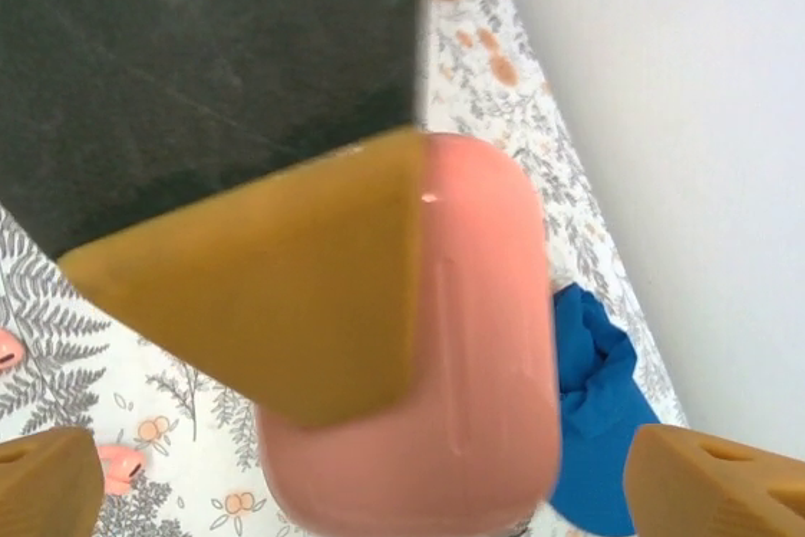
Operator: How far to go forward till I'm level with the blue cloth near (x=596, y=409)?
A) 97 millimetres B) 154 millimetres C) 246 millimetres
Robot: C
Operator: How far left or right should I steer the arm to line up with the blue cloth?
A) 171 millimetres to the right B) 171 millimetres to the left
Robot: A
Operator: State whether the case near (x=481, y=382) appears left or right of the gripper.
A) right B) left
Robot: A
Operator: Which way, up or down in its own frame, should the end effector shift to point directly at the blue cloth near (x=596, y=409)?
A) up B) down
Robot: B
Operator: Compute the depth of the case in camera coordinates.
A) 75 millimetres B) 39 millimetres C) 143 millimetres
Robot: A
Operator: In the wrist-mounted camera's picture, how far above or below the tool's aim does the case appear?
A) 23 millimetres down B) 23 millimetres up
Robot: B
